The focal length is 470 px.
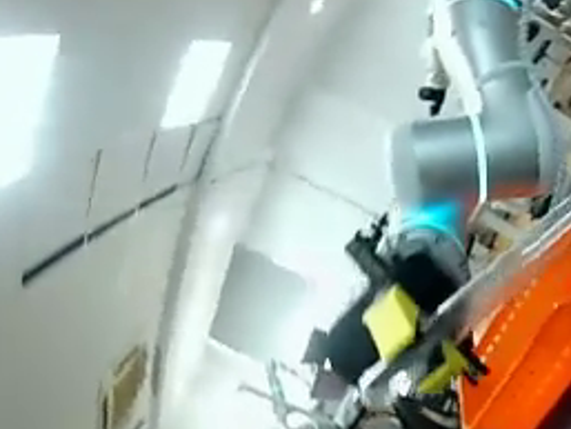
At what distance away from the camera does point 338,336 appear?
35.3cm

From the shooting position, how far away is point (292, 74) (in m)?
4.889

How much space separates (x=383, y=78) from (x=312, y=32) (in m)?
0.974

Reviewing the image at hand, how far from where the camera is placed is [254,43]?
3.777 m

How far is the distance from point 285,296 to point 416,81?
10.123ft

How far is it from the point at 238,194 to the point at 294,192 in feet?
2.469

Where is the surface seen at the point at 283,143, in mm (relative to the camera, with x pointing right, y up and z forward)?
(-61, 827, 5550)

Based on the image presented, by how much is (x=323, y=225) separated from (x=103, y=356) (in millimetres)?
3053

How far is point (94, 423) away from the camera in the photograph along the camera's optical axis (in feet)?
11.826

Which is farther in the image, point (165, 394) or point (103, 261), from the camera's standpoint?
point (165, 394)

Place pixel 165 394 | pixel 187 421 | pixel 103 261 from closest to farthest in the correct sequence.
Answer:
pixel 103 261
pixel 165 394
pixel 187 421

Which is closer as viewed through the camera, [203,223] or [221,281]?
[203,223]

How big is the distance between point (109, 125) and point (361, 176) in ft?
11.072

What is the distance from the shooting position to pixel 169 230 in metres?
4.077

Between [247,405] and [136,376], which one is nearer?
[136,376]

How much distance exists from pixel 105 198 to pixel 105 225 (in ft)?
0.658

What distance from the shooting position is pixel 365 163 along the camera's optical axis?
17.405ft

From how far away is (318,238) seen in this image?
225.44 inches

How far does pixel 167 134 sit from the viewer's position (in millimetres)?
3289

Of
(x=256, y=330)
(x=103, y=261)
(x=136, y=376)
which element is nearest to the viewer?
(x=103, y=261)

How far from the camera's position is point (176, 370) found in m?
5.431

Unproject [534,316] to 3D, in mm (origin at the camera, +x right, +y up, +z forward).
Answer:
(347, -139, 583)

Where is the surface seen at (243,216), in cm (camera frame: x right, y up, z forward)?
(-52.2, -1.2, 581.6)
